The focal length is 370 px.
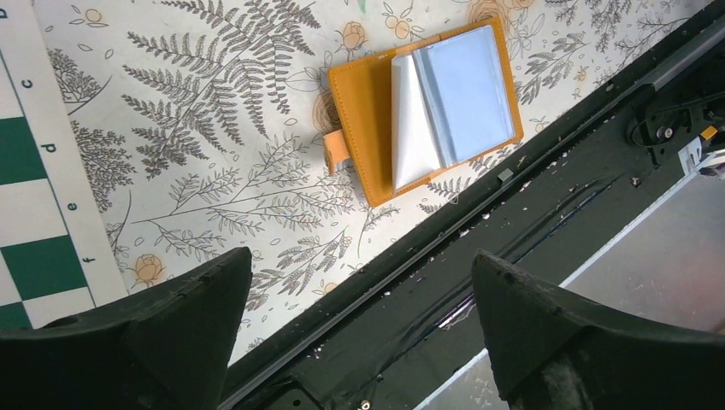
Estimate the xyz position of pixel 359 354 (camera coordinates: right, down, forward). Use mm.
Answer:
(-4, 127, 321)

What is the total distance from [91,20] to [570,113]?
379 mm

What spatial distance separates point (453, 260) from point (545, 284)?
233mm

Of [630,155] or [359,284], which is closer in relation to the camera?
[359,284]

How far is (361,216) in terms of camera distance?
0.971ft

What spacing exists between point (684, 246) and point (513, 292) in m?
0.470

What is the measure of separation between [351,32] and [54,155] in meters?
0.208

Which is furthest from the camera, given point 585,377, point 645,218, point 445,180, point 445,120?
point 645,218

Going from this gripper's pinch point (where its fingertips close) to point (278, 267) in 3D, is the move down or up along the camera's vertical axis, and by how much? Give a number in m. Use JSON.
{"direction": "down", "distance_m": 0.027}

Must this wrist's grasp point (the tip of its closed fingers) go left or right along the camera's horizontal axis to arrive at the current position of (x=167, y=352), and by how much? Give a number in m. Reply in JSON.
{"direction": "left", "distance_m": 0.044}

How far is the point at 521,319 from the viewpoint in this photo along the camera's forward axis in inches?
3.93

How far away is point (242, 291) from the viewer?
0.136 m

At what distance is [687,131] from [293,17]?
41.0 cm

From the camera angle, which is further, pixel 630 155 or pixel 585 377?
pixel 630 155

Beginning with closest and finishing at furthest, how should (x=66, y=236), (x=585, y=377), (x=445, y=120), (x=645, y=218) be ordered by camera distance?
(x=585, y=377) → (x=66, y=236) → (x=445, y=120) → (x=645, y=218)

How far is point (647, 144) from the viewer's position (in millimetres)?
370

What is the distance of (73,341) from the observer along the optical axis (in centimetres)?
5.8

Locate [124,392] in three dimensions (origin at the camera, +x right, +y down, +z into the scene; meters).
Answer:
(-0.047, 0.036, 0.071)

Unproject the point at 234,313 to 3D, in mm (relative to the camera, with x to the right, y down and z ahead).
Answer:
(-45, 37, 128)

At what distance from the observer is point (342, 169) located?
283mm

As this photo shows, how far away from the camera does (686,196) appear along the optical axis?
41.4 centimetres

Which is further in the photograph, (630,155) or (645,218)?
(645,218)

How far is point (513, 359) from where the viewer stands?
10.5 centimetres

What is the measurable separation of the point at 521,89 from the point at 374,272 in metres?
0.204

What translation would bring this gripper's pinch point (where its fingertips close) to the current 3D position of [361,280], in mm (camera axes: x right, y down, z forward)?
(0, 42, 161)

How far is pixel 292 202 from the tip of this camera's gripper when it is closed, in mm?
139

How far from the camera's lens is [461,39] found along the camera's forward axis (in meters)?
0.280
